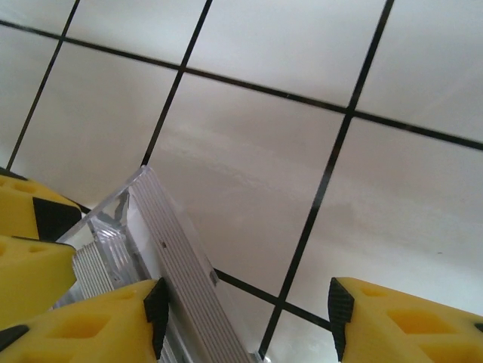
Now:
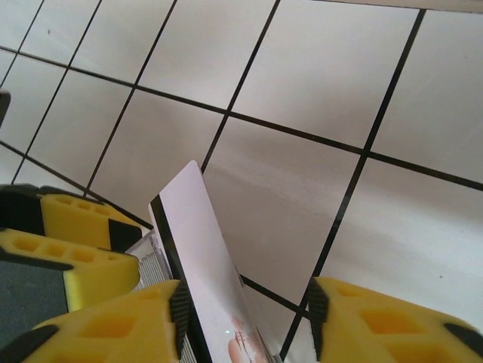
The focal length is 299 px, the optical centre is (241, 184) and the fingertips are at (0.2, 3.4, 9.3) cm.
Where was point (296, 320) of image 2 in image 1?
[276, 313]
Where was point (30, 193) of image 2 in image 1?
out of view
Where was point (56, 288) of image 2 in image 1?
out of view
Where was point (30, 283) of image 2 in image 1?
out of view
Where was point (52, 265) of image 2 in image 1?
out of view
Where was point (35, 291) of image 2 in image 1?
out of view
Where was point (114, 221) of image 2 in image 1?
[41, 201]
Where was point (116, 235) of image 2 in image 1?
[46, 218]
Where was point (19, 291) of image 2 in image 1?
out of view
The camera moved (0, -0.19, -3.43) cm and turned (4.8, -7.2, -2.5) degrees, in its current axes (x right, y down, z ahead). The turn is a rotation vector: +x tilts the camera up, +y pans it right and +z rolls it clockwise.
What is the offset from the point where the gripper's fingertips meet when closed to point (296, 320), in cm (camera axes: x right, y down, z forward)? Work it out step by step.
Same point in image 1: (276, 313)
Lens distortion: small
Without the rotation = (276, 313) rotated by (-4.8, 7.2, 2.5) degrees = (311, 350)
Disparity in y = 350 - 320 = 30 px
Pixels from centre = 350 - 184 = 166 px
Depth = (focal length · move down - pixels from centre · move ahead) / disparity = (299 · (-0.19) - 166 · (-3.43)) / 30 = (-56.81 - (-569.38)) / 30 = 512.57 / 30 = 17.1 cm
Right of the camera = (x - centre x) · depth / focal length = (296 - 241) · 17.1 / 299 = 3.1 cm
Down from the camera = (y - centre y) · depth / focal length = (320 - 184) · 17.1 / 299 = 7.8 cm
From the fingertips = (right, down, depth) - fingertips = (3.1, 7.8, 17.1) - (0.2, 3.4, 9.3) = (2.9, 4.4, 7.8) cm
Would the fingertips close on that exact spot? no
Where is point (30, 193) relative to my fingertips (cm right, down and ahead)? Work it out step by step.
Same point in image 1: out of view, so can't triangulate
Depth ≈ 17.4 cm
Right of the camera = (x - centre x) · depth / focal length = (30 - 241) · 17.4 / 299 = -12.3 cm
Down from the camera = (y - centre y) · depth / focal length = (193 - 184) · 17.4 / 299 = 0.5 cm
From the fingertips = (right, down, depth) - fingertips = (-12.3, 0.5, 17.4) - (0.2, 3.4, 9.3) = (-12.5, -2.9, 8.1) cm
Would the fingertips close on that exact spot? no
